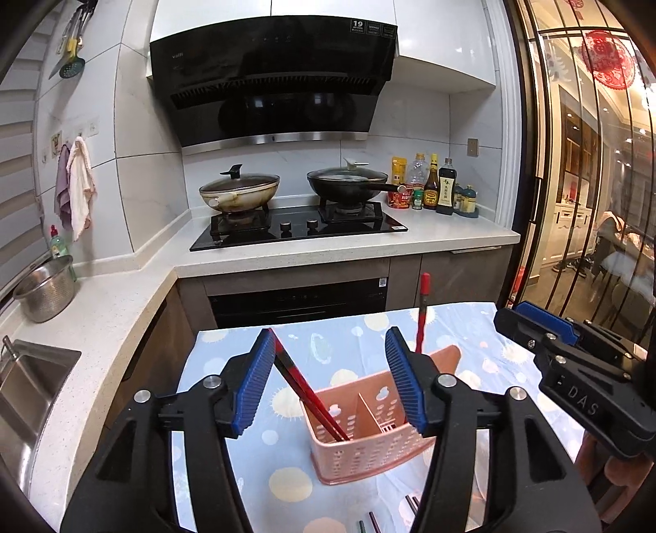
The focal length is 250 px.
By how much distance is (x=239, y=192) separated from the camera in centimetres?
78.6

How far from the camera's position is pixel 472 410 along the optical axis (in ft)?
0.203

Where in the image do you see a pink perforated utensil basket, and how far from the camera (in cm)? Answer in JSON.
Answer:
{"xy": [369, 443], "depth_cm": 17.7}

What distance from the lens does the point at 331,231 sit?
852 mm

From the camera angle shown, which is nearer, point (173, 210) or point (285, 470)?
point (285, 470)

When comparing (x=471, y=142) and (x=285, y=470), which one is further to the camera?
(x=471, y=142)

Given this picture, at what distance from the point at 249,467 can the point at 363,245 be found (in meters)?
0.638

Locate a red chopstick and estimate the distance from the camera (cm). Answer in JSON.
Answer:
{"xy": [308, 394], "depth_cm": 20.2}

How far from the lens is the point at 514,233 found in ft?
2.859

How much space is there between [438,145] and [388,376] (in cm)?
137.7

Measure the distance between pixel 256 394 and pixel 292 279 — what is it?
0.666 metres

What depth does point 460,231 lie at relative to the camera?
2.881 ft

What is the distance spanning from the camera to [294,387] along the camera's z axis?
0.653 feet

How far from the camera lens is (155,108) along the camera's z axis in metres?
0.657

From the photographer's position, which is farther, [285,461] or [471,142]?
[471,142]

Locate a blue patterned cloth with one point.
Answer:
[225, 356]

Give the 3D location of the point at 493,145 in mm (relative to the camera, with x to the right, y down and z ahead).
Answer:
(765, -561, 893)

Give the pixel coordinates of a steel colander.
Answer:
[45,293]

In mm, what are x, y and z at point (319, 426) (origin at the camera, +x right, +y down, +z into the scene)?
(-9, 161, 218)

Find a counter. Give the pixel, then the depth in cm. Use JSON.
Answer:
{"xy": [328, 254], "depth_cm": 72.9}

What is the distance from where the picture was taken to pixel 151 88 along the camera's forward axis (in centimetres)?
58.2

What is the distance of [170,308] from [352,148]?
1057 mm
